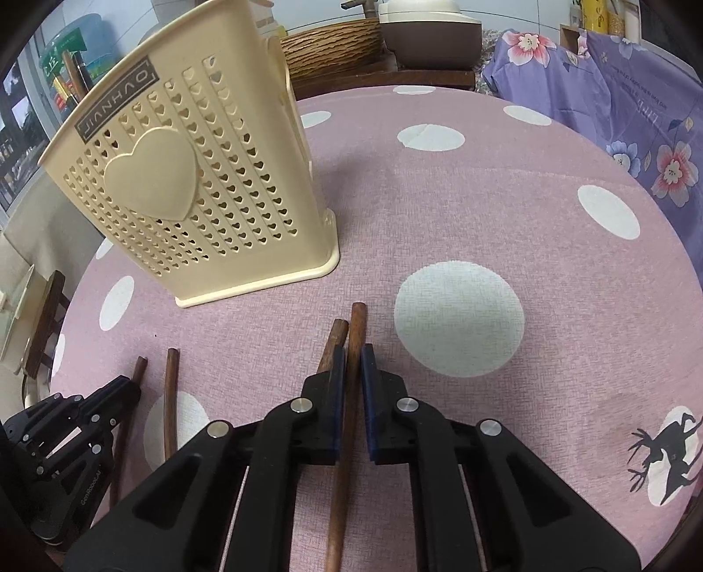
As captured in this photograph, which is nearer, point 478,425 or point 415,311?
point 478,425

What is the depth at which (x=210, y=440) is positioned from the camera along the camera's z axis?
5.8 centimetres

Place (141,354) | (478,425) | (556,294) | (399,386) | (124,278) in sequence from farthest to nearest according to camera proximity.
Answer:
(124,278) → (141,354) → (556,294) → (399,386) → (478,425)

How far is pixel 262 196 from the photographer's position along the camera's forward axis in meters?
0.115

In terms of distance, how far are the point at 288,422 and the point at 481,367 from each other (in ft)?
0.300

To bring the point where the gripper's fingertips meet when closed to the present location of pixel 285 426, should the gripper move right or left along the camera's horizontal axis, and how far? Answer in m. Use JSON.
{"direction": "left", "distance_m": 0.020}

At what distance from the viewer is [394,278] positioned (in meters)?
0.152

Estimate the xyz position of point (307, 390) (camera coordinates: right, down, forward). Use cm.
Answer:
(-1.6, 3.7, 8.9)

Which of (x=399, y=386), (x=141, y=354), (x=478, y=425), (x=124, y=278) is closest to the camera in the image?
(x=478, y=425)

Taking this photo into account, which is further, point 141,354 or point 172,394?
point 141,354

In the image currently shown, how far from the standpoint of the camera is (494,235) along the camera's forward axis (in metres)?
0.155

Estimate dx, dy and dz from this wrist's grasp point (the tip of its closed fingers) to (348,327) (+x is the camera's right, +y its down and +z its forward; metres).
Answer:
(-0.003, -0.014, 0.012)

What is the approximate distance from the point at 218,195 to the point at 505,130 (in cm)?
29.4

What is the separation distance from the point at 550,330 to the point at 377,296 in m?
0.099

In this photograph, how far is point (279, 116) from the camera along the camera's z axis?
0.289 feet

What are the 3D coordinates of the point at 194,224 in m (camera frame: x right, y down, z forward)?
(-0.080, -0.030, 0.119)

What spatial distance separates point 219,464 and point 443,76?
68.2 centimetres

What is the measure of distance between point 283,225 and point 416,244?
81 mm

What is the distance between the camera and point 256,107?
79mm

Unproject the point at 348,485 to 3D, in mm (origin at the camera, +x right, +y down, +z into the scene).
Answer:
(-2, 88, 95)

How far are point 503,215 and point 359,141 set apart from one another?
172 millimetres

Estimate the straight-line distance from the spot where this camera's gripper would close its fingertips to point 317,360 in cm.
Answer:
2.0

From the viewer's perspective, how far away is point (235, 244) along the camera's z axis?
0.136 meters

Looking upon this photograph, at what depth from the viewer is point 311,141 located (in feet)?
0.932

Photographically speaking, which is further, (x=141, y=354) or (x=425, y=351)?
(x=141, y=354)

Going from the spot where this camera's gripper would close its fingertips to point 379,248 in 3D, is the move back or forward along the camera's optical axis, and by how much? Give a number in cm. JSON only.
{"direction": "forward", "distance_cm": 3.8}

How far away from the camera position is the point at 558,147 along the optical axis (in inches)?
7.97
